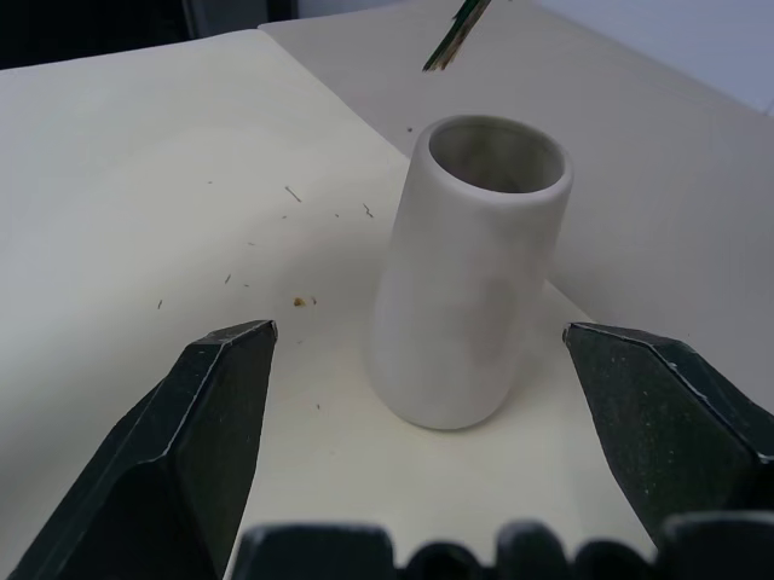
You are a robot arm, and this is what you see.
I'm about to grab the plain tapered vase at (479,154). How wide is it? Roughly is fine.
68 mm

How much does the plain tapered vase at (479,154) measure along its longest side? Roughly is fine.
155 mm

